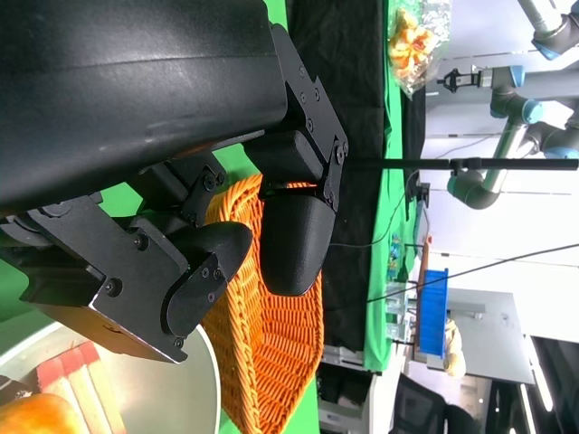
Operator: Give your best guess for how wide the blue bin at (435, 293) is.
Robot: around 7.6 cm
Operator: Which is the closer of the two, the basket at (266, 336) or the blue bin at (435, 293)?
Robot: the basket
Operator: How long is the blue bin at (435, 293) at its longest point?
Robot: around 26.0 cm
Operator: What's the length of the vector from the basket at (266, 336) to the blue bin at (435, 293)?
Robot: around 73.8 cm
